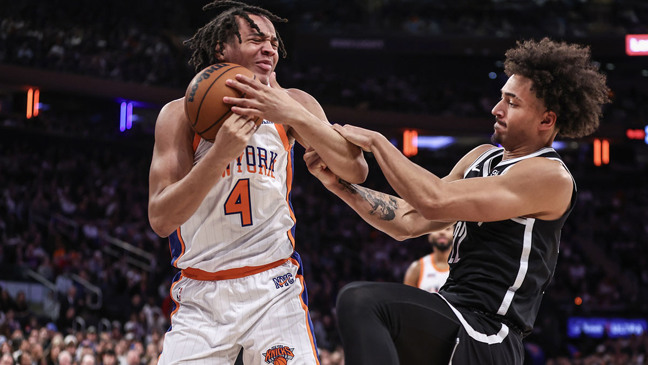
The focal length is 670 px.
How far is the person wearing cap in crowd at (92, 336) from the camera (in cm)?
1017.2
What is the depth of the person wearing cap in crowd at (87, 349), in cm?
895.3
